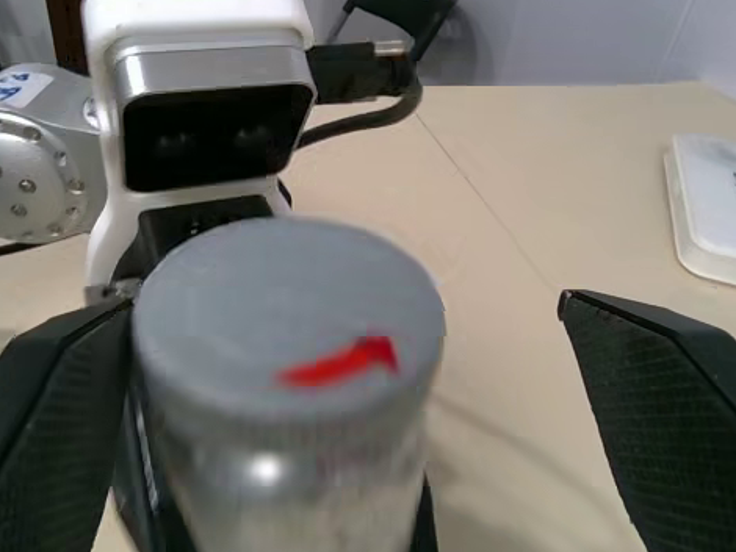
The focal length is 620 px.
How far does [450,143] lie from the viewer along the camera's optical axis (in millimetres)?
594

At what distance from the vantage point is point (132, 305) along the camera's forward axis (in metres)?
0.090

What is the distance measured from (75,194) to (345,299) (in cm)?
16.3

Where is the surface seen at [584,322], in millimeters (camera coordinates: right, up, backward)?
(33, -7, -100)

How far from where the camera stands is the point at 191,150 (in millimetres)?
134

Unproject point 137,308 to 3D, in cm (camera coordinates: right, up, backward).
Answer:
(-3.4, -0.5, -8.8)

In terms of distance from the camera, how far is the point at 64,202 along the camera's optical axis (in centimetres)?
21.4

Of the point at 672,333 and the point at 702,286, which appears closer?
the point at 672,333

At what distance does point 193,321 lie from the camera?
84 millimetres

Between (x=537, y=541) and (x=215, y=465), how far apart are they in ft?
0.785

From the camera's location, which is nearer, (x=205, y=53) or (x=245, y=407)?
(x=245, y=407)

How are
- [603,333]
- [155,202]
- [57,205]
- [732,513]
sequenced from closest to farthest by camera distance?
[732,513], [603,333], [155,202], [57,205]

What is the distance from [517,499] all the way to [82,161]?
23.9cm

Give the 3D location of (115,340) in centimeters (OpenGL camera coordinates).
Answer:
(-3.3, -0.9, -7.9)

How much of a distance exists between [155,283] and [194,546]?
0.045 metres

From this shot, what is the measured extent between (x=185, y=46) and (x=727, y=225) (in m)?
0.467

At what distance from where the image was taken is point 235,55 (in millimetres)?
122

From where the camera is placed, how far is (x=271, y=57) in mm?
125

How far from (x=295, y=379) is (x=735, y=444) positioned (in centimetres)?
4.8

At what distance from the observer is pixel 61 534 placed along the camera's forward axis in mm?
66

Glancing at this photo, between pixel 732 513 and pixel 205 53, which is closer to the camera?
pixel 732 513

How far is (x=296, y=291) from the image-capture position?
0.297 ft

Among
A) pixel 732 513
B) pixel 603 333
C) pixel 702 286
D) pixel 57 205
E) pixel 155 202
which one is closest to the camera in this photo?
pixel 732 513
